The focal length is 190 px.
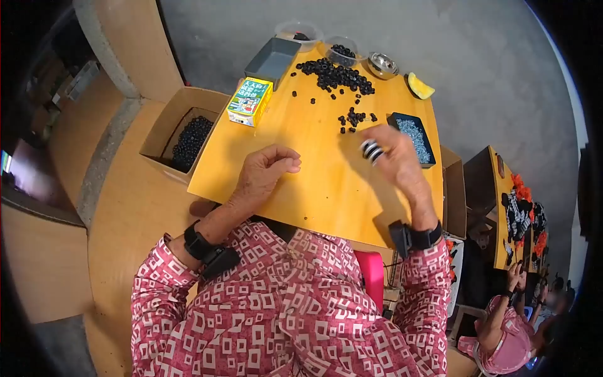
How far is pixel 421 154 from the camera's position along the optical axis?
422 millimetres

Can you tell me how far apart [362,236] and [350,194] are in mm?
87

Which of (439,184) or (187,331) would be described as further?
(439,184)

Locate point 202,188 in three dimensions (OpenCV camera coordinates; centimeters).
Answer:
(-17.6, -0.4, 32.6)

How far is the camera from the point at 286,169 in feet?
1.040

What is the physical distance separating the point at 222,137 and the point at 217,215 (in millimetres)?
177

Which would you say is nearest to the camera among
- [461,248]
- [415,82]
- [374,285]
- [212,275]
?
[212,275]

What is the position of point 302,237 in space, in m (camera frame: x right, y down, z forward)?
(0.008, 0.080, 0.330)

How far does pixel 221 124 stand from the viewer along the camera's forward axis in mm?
371

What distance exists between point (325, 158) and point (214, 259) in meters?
0.281

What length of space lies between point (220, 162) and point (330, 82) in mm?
343

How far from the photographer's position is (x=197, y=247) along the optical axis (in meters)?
0.254

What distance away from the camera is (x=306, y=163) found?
379mm

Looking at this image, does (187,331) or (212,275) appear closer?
(187,331)

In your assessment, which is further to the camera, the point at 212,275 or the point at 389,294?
the point at 389,294

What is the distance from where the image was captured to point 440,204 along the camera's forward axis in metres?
0.409

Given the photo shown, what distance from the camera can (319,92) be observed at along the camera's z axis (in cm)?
43.5

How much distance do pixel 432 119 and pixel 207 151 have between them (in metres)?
0.659

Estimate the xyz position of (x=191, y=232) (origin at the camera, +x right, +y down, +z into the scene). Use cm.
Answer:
(-16.0, 6.3, 25.7)

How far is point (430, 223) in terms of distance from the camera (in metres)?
0.254

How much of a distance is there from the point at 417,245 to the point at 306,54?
0.573m

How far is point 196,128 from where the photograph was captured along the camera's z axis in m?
0.832

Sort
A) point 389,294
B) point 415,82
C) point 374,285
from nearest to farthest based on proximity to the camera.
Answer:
point 374,285, point 415,82, point 389,294
